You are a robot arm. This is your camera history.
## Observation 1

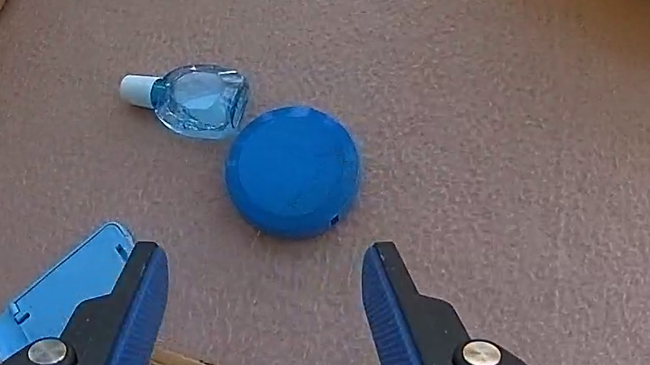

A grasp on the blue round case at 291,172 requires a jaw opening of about five centimetres.
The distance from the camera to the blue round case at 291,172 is eighteen centimetres.
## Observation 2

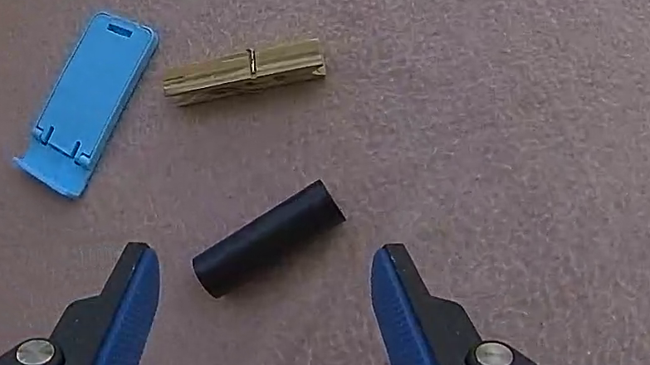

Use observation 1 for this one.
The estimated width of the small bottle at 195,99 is three centimetres.
